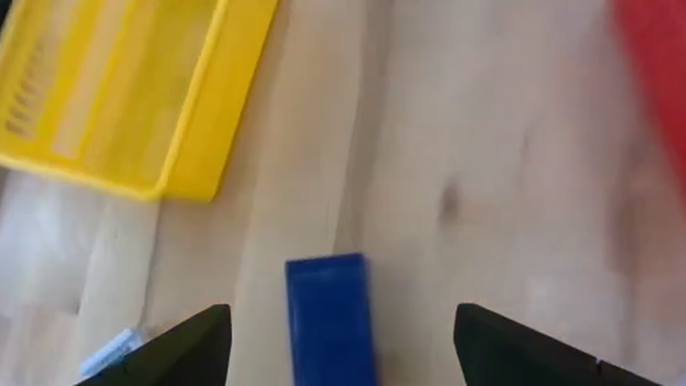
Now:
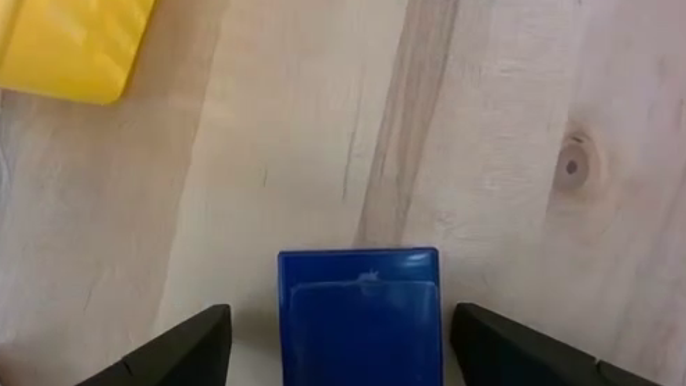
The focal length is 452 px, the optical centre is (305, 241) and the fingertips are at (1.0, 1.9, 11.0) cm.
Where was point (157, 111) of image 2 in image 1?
[231, 204]
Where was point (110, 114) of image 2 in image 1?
[208, 208]
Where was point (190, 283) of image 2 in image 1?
[250, 290]
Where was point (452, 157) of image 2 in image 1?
[381, 208]
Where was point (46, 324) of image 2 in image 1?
[177, 315]
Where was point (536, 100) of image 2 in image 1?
[426, 173]
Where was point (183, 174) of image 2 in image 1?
[245, 232]
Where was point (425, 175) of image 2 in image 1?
[368, 218]
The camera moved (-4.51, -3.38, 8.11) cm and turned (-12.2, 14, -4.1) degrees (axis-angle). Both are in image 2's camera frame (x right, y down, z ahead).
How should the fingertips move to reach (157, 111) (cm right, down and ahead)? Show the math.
Match in image 1: (231, 204)
Lens distortion: small
Without the rotation = (231, 204) rotated by (12.2, -14, 4.1) degrees = (111, 86)
Disparity in x = 111 - 157 = -46 px
Pixels from centre = 111 - 305 = -194 px
Depth = (focal length * move right - pixels from centre * move ahead) / disparity = (452 * (-4.51) - (-194) * 8.11) / (-46) = (-2038.52 - (-1573.34)) / (-46) = -465.18 / (-46) = 10.1 cm
Right of the camera = (x - centre x) * depth / focal length = (157 - 305) * 10.1 / 452 = -3.3 cm
Down from the camera = (y - centre y) * depth / focal length = (111 - 241) * 10.1 / 452 = -2.9 cm
Offset = (right, down, depth) - fingertips = (-3.3, -2.9, 10.1) - (1.0, 1.9, 11.0) = (-4.3, -4.8, -0.9) cm
Between the fingers? no
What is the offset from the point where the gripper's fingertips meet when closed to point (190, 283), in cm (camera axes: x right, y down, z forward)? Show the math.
Match in image 1: (250, 290)
Lens distortion: small
Without the rotation = (250, 290) rotated by (12.2, -14, 4.1) degrees = (132, 185)
Disparity in y = 185 - 283 = -98 px
Pixels from centre = 185 - 241 = -56 px
Depth = (focal length * move down - pixels from centre * move ahead) / disparity = (452 * (-3.38) - (-56) * 8.11) / (-98) = (-1527.76 - (-454.16)) / (-98) = -1073.6 / (-98) = 11.0 cm
Right of the camera = (x - centre x) * depth / focal length = (190 - 305) * 11.0 / 452 = -2.8 cm
Down from the camera = (y - centre y) * depth / focal length = (283 - 241) * 11.0 / 452 = 1.0 cm
Offset = (right, down, depth) - fingertips = (-2.8, 1.0, 11.0) - (1.0, 1.9, 11.0) = (-3.8, -0.9, 0.0) cm
Between the fingers? maybe
